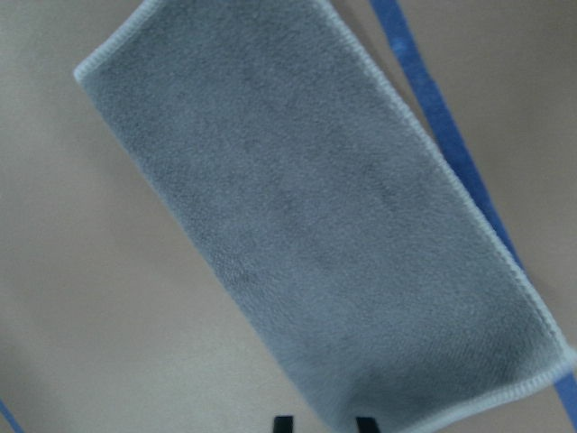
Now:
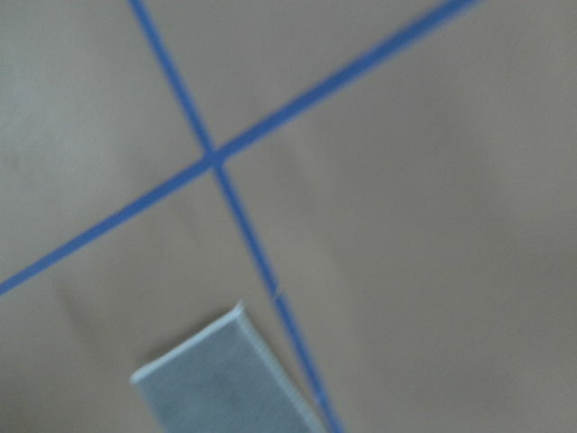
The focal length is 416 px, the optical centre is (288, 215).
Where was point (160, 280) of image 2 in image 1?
out of view
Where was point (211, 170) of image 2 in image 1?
out of view
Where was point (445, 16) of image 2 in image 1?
out of view
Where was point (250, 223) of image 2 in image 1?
out of view
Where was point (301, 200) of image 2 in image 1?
out of view
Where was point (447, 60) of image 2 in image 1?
out of view
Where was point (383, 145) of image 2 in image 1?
out of view
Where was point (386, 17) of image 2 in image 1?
out of view
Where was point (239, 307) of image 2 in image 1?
out of view
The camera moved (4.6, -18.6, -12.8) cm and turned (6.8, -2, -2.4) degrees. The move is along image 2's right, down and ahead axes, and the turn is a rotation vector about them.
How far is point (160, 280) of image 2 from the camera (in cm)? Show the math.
Same point in image 1: out of view, so can't triangulate
Depth by eye ≈ 33.5 cm
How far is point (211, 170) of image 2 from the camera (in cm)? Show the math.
Same point in image 1: out of view, so can't triangulate
Depth by eye ≈ 30.3 cm
